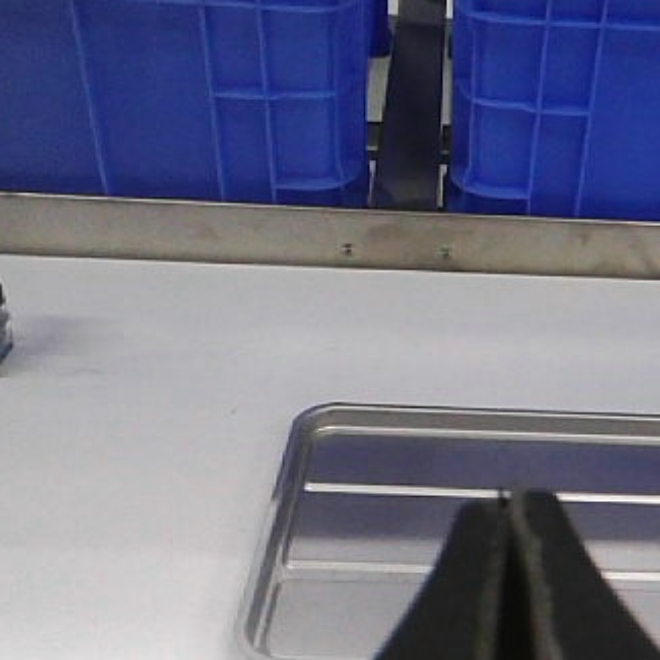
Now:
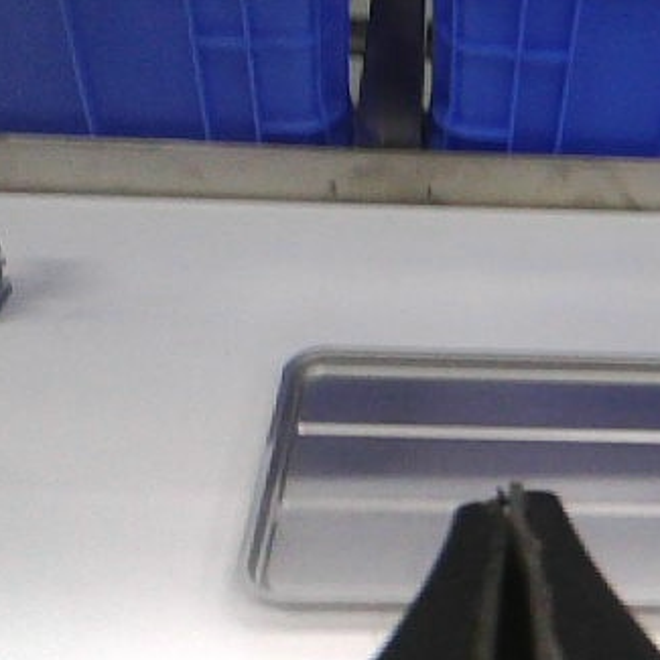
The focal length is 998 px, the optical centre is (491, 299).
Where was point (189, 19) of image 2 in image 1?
[207, 72]
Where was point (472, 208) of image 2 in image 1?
[489, 270]
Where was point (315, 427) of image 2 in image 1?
[324, 486]
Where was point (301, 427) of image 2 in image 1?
[309, 486]
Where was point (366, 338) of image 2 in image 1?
[380, 395]
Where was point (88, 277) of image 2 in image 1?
[91, 331]
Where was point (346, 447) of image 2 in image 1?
[357, 507]
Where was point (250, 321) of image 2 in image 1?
[259, 378]
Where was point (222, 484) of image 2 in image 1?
[223, 543]
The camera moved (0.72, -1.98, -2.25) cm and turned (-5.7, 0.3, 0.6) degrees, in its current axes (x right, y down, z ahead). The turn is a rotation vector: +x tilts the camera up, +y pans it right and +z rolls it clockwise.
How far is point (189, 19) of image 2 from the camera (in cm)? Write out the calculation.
Same point in image 1: (207, 72)
Lens distortion: small
Corrected for the turn = (207, 72) rotated by (5.7, -0.3, -0.6) degrees = (190, -32)
Shift in y = -32 - 19 = -51 px
Pixels from centre = -32 - 299 = -331 px
Depth = (focal length · move down - pixels from centre · move ahead) / shift = (998 · (-1.98) - (-331) · (-2.25)) / (-51) = (-1976.04 - 744.75) / (-51) = -2720.79 / (-51) = 53.3 cm
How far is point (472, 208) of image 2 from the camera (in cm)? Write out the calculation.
Same point in image 1: (489, 270)
Lens distortion: small
Corrected for the turn = (489, 270) rotated by (5.7, -0.3, -0.6) degrees = (483, 170)
Shift in y = 170 - 208 = -38 px
Pixels from centre = 170 - 299 = -129 px
Depth = (focal length · move down - pixels from centre · move ahead) / shift = (998 · (-1.98) - (-129) · (-2.25)) / (-38) = (-1976.04 - 290.25) / (-38) = -2266.29 / (-38) = 59.6 cm
